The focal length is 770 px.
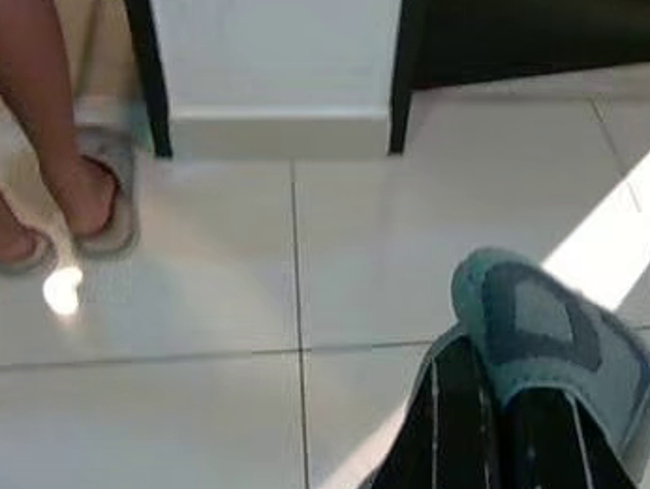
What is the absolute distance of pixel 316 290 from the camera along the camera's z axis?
1073 millimetres

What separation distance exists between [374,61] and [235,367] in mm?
462

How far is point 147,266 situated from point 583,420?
1051 mm

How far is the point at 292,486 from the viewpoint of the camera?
90.4 cm

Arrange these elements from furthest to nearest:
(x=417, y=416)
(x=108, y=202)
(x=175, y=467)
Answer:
(x=108, y=202) → (x=175, y=467) → (x=417, y=416)

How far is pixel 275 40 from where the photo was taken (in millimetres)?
1055

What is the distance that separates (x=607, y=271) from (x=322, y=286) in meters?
0.42

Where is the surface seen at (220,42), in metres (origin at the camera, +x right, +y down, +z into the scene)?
(-0.138, -0.272, 1.055)

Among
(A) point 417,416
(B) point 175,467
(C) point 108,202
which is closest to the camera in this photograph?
(A) point 417,416

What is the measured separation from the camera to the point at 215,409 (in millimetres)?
964

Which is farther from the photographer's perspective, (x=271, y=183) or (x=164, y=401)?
(x=271, y=183)

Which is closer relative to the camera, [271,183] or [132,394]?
[132,394]

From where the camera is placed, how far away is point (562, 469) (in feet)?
0.25

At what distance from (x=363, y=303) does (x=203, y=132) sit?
0.36m

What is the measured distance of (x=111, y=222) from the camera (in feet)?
3.65

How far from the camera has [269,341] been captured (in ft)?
3.35

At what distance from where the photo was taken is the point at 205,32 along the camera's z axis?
1.04 m

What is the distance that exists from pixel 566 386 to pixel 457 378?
1.5cm

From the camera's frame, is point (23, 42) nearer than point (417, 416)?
No

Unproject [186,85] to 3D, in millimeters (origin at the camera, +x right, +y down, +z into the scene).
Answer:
(-191, -225, 1115)

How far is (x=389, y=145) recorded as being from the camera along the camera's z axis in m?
1.22

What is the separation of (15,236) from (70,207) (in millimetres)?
74

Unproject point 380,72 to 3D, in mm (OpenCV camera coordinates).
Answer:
(81, -250, 1109)
